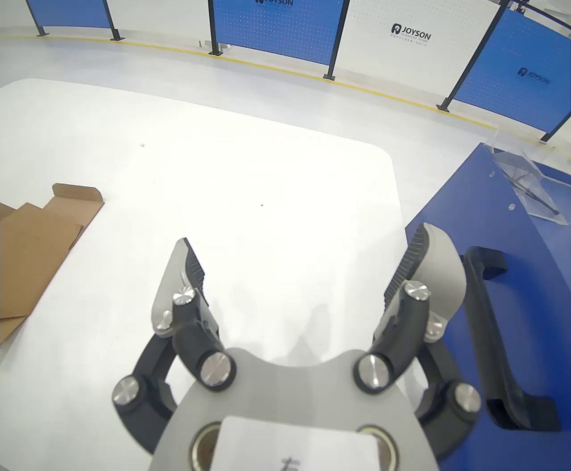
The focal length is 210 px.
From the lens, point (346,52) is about 2438 millimetres away.
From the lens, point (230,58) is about 2751 millimetres away.
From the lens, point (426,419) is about 59 millimetres away.
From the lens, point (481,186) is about 230 millimetres away.
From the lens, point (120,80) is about 2057 millimetres away.
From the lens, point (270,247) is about 290 millimetres away.
